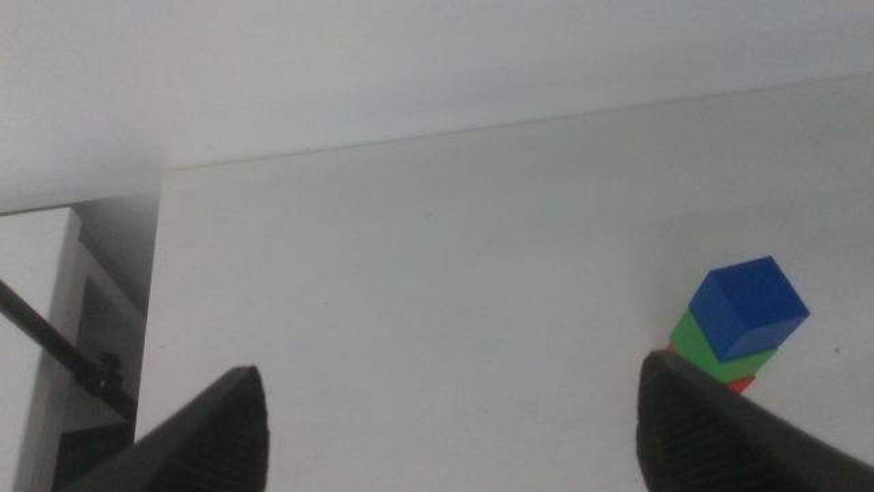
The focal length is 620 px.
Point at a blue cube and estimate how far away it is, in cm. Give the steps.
Location: (747, 308)
Edge pixels: (704, 331), (788, 283)
Span in pixels = sqrt((788 - 704)**2 + (331 - 283)**2) = 97 px
Actual span ~ 6.5 cm
Distance from the camera = focal length * actual span / span in pixels = 620 * 6.5 / 97 = 41.5 cm
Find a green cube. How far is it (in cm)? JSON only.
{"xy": [739, 368], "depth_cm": 47.2}
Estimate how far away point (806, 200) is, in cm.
64.8
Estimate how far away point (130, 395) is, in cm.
64.7
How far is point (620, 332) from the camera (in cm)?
57.6
